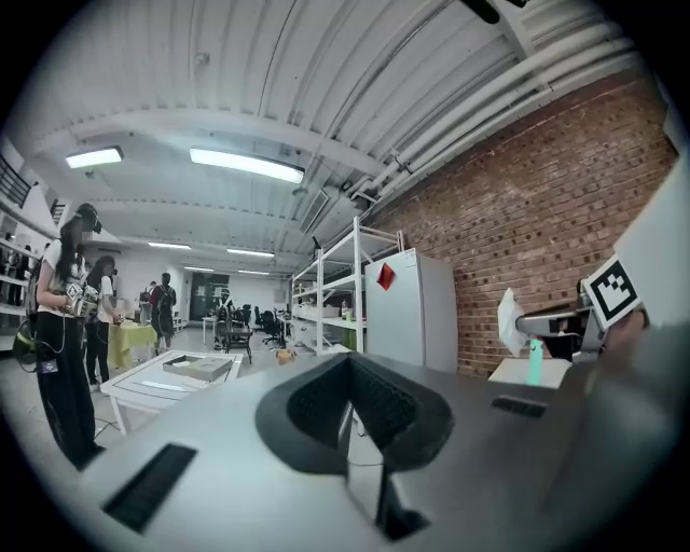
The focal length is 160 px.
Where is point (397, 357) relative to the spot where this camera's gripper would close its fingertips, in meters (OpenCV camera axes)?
(0.320, 0.474, 0.856)

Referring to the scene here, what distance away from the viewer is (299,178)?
1527mm

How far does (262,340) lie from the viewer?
447.7 cm

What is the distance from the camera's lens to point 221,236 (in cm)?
323.2

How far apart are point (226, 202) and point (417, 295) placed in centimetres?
310.5

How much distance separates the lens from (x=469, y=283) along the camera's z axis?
3.673 feet

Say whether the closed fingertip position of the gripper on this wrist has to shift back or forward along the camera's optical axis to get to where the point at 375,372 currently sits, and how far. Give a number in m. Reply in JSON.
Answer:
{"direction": "back", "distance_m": 0.030}

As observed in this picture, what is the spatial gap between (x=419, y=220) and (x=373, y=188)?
0.636 meters

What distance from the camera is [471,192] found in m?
1.100

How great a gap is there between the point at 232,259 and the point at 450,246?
4704mm

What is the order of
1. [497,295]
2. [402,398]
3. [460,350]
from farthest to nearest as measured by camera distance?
[460,350]
[497,295]
[402,398]

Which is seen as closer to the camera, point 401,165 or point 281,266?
point 401,165

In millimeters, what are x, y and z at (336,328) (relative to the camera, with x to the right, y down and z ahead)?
(-133, 733, 2217)

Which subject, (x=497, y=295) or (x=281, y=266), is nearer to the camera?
(x=497, y=295)

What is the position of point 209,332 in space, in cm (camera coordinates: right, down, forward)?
(-420.5, 174.5, 400.9)

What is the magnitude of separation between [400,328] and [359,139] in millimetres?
1889

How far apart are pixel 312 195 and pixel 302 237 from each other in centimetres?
129.1

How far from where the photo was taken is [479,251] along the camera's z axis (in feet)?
3.481

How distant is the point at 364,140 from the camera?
147.3 centimetres

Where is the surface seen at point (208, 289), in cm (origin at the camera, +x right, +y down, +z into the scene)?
(-386.7, 37.9, 377.9)

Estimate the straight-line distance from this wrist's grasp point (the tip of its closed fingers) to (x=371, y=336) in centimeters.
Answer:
118.3

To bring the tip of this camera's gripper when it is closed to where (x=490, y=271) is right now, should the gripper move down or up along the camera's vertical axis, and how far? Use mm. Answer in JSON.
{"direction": "up", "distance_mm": 90}

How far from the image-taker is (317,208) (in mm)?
2263

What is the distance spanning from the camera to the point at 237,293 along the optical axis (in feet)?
12.855

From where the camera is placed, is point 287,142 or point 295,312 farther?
point 295,312

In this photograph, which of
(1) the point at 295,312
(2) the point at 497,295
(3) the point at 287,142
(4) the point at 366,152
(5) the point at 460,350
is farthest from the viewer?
(1) the point at 295,312

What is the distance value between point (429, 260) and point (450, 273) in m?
0.308
